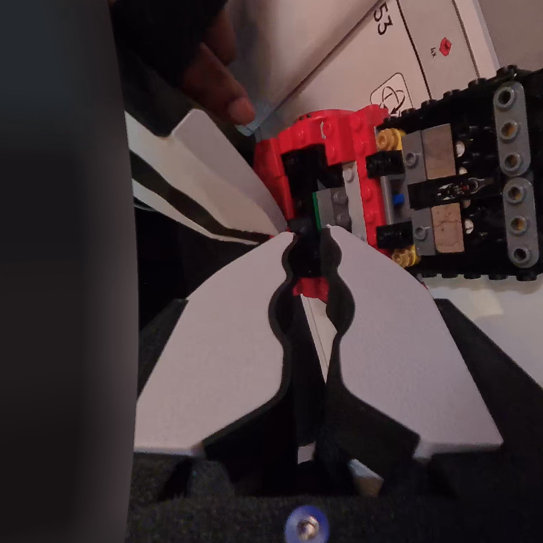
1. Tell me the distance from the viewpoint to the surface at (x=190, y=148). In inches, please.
That's 4.6 in.
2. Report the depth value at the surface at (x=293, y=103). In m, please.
The camera is 0.179 m from the surface at (x=293, y=103).
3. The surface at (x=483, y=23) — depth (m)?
About 0.102 m.
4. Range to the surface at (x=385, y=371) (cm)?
Approximately 7.4 cm.
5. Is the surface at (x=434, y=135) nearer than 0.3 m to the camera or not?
yes
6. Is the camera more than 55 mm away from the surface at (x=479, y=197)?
yes
